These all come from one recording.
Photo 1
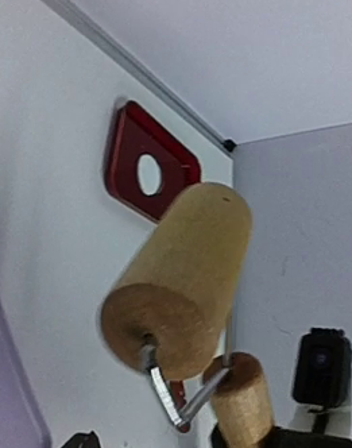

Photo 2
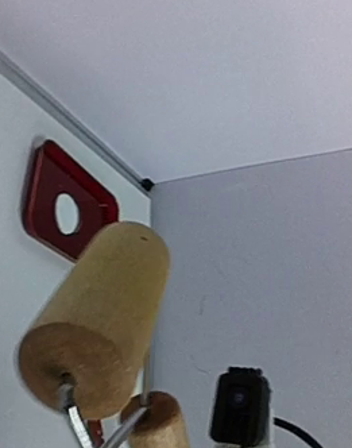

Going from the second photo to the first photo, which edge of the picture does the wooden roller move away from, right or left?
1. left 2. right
1. left
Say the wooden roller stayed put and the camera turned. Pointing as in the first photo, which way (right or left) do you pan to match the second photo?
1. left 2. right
2. right
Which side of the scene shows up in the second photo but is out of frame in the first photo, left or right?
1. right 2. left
1. right
